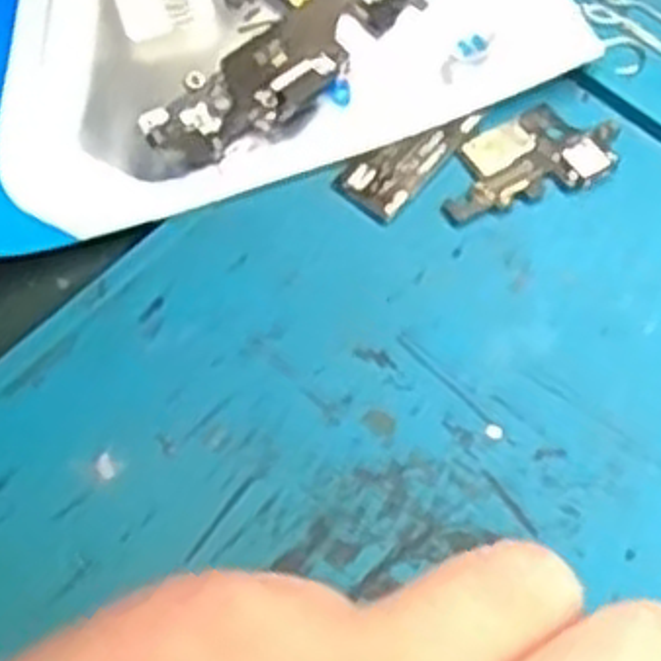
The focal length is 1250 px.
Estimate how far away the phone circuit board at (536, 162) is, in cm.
26.9
